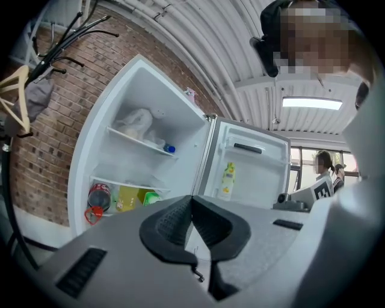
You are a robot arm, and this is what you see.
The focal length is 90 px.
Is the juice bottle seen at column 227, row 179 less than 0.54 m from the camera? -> yes
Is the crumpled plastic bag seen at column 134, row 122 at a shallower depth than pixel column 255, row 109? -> yes
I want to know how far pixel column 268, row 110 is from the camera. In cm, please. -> Depth: 162.9 cm.
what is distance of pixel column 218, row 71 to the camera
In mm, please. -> Roughly 1081 mm.
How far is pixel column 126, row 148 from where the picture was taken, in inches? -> About 21.9 in.
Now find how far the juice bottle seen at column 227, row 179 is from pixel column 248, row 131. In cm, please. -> Around 27.2 cm, point to point.
